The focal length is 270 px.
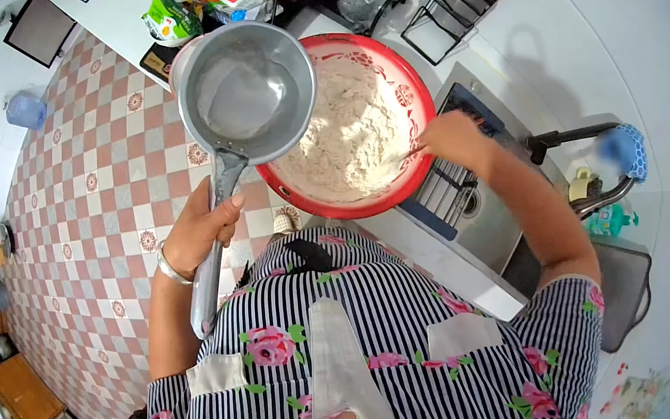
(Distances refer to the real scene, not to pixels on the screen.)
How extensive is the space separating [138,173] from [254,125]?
1359 millimetres

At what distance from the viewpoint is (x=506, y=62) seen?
56.1 centimetres

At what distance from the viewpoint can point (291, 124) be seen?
1.292 ft

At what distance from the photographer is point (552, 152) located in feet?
2.174

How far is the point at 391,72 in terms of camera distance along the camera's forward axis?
1.645 ft

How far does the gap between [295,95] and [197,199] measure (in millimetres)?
218

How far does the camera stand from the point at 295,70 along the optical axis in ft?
1.187

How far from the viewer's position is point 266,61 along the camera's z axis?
0.375m

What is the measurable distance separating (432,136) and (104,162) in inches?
90.78

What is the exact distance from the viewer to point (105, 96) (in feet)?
4.007

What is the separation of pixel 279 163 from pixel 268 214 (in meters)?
0.888

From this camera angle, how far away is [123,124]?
1248mm

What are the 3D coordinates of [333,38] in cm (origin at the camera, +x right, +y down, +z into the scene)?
(-0.2, -33.0, 44.7)

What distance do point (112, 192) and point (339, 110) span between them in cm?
156.1

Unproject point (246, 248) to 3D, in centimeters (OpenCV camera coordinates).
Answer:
(-46.0, 21.1, 134.8)

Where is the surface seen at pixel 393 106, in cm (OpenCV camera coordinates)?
(12.9, -22.2, 54.7)

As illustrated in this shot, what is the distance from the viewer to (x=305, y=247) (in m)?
0.411
